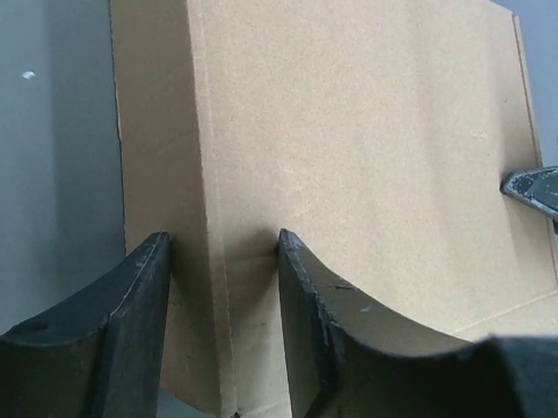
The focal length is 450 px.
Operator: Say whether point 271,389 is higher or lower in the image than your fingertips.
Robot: lower
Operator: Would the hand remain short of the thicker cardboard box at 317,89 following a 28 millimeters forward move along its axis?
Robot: yes
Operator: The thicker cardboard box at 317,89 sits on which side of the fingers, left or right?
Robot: right
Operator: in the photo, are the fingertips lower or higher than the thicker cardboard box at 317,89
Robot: lower
